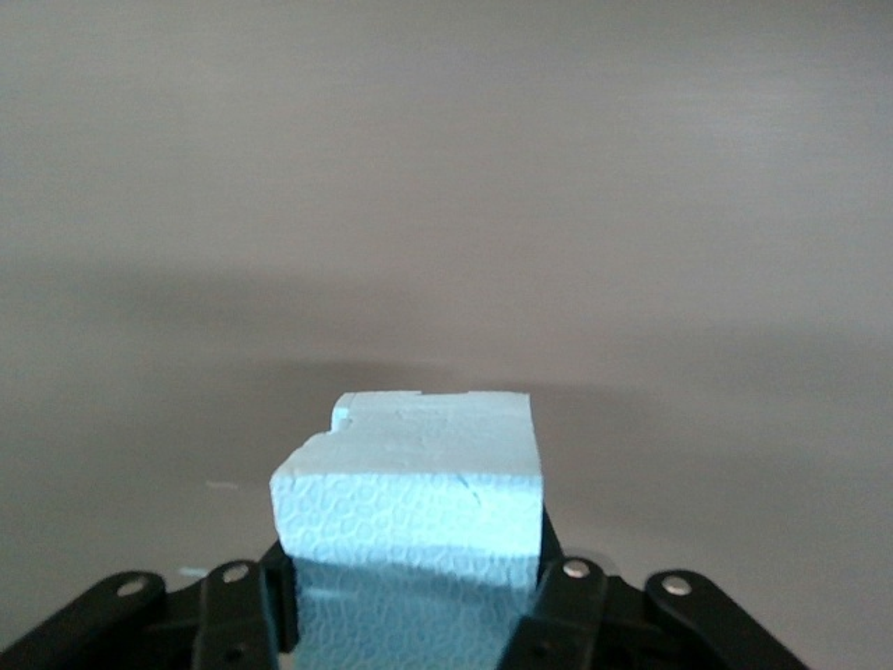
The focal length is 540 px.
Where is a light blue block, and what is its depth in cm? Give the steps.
Location: (408, 510)
Edge pixels: (278, 531), (540, 531)
Size in the image = 540 - 278 = 262 px
True size ≈ 6.0 cm
Depth = focal length * true size / size in the image = 540 * 6.0 / 262 = 12.4 cm
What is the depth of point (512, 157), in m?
0.239
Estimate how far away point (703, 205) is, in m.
0.241
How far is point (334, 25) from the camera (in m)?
0.229
